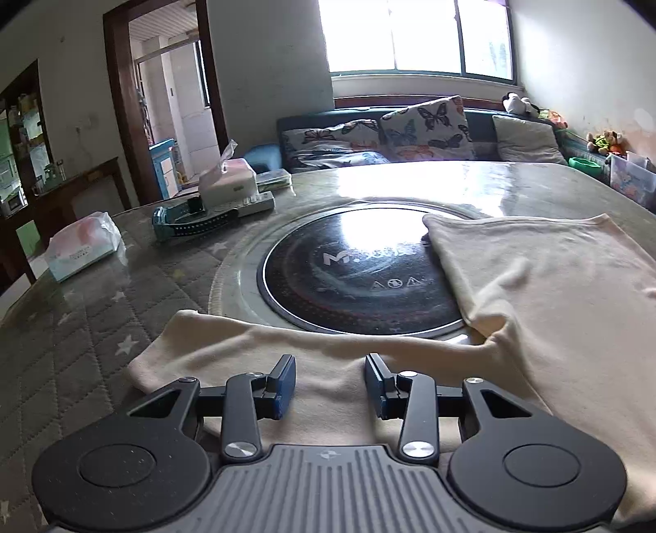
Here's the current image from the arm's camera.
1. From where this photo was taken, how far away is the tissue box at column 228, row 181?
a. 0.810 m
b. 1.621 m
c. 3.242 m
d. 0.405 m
d
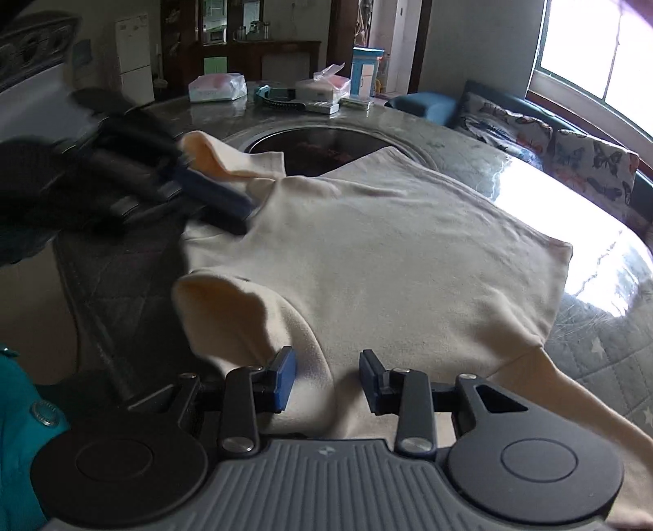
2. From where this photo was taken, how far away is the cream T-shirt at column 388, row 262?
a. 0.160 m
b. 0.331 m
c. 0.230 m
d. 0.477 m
c
